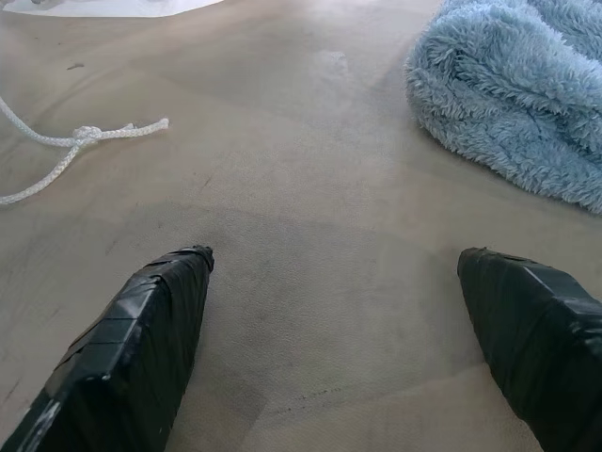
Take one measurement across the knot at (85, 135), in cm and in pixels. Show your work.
Real span ~ 1.2 cm
Endpoints: (73, 135), (102, 135)
Span in pixels = 102 - 73 = 29 px
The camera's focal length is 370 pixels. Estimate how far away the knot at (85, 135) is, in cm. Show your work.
Depth = focal length * real span / span in pixels = 370 * 1.2 / 29 = 15.3 cm
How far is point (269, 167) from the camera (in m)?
0.140
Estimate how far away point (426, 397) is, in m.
0.084
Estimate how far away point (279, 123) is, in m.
0.160
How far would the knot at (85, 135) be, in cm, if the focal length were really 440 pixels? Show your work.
Depth = focal length * real span / span in pixels = 440 * 1.2 / 29 = 18.2 cm
